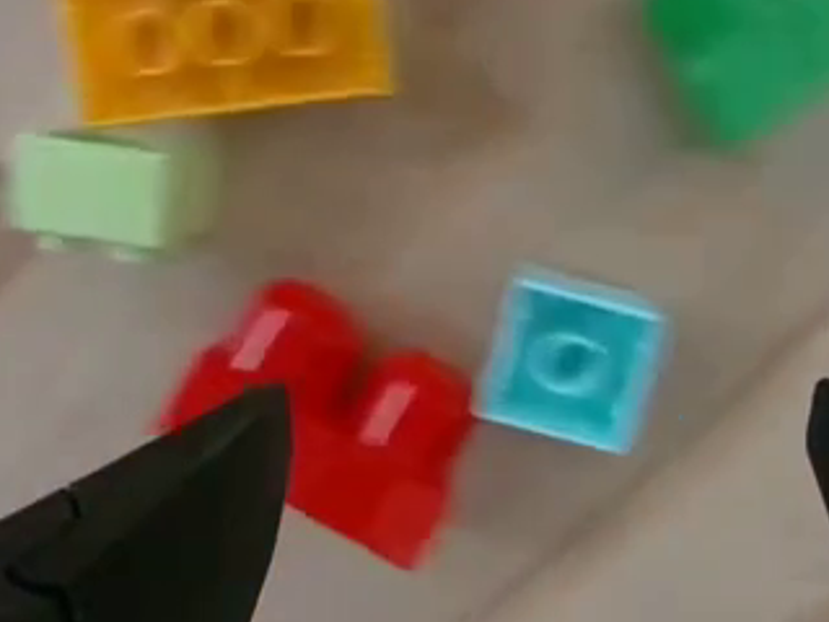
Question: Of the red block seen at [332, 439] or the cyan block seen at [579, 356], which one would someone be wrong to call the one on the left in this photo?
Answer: the cyan block

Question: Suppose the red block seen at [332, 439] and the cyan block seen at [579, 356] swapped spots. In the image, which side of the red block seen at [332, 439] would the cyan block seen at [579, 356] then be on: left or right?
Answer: left

